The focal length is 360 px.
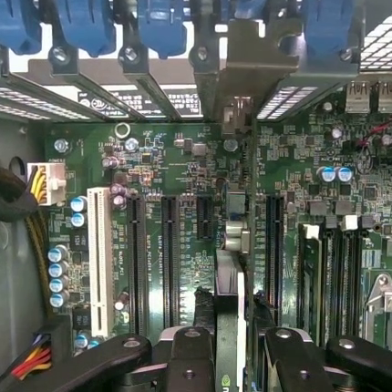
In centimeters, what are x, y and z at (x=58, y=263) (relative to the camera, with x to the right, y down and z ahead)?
(-8.1, 4.0, 21.5)

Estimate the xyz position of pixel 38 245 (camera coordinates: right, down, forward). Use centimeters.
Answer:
(-9.2, 2.9, 21.4)

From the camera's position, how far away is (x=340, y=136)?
0.662ft

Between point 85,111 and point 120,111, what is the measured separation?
0.056 ft

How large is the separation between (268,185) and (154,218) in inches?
2.77

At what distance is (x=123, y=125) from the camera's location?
0.21 metres

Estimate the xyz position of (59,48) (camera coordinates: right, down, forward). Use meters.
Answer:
(-0.038, -0.041, 0.101)

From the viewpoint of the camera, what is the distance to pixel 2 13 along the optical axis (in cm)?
9.0

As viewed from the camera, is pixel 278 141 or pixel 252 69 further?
pixel 278 141

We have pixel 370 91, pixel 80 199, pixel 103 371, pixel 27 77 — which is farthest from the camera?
pixel 80 199

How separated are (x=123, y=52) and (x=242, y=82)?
0.04 m

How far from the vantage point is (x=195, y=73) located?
10.5 cm

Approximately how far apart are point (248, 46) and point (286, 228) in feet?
0.44

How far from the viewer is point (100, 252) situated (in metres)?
0.21

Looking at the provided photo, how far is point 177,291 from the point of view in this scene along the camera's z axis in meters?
0.22

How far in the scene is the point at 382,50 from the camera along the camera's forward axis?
0.453 ft

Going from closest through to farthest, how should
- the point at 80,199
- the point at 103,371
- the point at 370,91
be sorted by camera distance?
1. the point at 103,371
2. the point at 370,91
3. the point at 80,199

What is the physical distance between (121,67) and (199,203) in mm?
114

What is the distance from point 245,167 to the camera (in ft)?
0.69

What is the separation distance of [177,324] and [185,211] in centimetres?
6.9

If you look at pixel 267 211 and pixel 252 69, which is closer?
pixel 252 69

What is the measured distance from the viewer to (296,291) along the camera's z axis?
0.702ft
